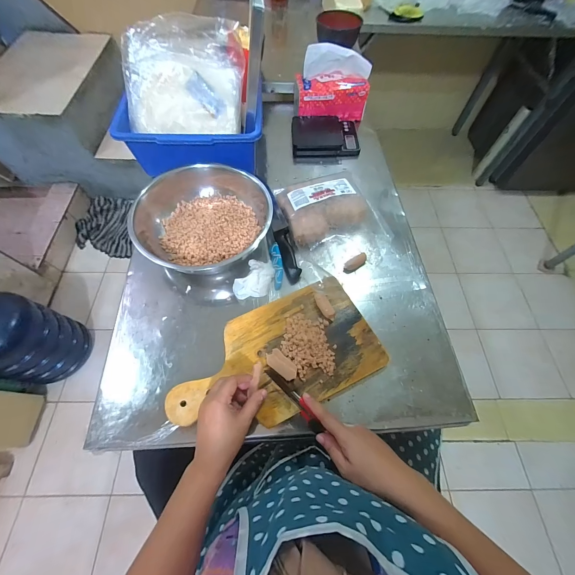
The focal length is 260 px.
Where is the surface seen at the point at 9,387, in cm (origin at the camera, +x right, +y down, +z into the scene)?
(-104.7, 37.7, 97.4)

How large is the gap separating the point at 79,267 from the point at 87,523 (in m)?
1.08

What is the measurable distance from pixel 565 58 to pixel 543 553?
196.0 cm

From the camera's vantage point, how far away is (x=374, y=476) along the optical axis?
0.970ft

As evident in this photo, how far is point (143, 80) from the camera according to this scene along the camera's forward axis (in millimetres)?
534

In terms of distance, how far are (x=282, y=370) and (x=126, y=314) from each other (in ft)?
1.00

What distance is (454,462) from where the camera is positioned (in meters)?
1.08

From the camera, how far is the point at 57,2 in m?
1.39

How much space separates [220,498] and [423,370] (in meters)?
0.40

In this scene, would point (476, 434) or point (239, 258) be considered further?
point (476, 434)

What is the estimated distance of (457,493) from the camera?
1061 millimetres

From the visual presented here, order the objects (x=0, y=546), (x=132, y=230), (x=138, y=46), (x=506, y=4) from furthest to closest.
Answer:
(x=506, y=4), (x=0, y=546), (x=138, y=46), (x=132, y=230)

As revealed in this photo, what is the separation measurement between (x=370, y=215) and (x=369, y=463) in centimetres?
43.0

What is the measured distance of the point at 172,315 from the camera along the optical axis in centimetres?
47.8

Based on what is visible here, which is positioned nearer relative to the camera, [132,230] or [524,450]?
[132,230]

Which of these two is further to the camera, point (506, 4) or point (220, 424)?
point (506, 4)

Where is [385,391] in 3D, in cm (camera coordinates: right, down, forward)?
(15.8, 16.8, 41.7)

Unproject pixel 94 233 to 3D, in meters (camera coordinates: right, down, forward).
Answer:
(-1.063, -0.297, 1.427)

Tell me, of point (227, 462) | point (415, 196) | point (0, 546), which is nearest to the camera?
point (227, 462)

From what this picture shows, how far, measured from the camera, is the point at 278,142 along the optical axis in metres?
0.87

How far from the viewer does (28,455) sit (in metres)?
0.96

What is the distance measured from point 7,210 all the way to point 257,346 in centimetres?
187.5

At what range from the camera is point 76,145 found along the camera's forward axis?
1.27m
